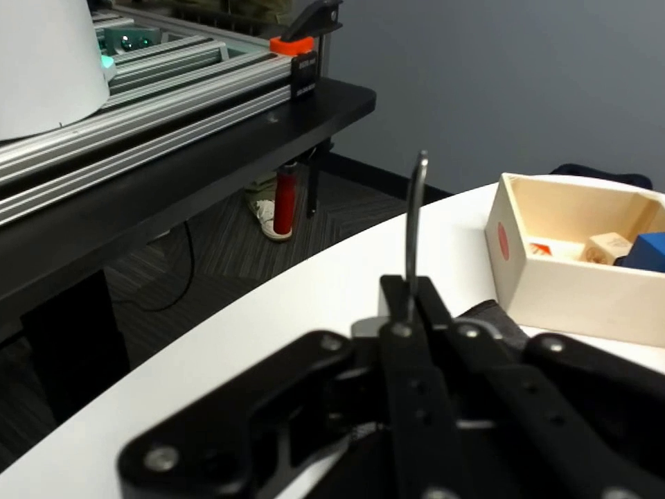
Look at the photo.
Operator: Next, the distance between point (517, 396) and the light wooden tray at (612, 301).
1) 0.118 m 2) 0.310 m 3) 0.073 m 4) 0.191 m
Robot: 2) 0.310 m
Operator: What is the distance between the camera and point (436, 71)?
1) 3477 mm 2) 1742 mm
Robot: 2) 1742 mm
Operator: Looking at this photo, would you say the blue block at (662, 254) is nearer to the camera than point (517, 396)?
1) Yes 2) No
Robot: 2) No
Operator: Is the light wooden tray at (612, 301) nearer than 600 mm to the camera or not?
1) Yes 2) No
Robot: 1) Yes
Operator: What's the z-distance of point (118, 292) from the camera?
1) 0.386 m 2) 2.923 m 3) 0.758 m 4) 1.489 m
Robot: 4) 1.489 m
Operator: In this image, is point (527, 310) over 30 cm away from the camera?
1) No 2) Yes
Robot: 2) Yes
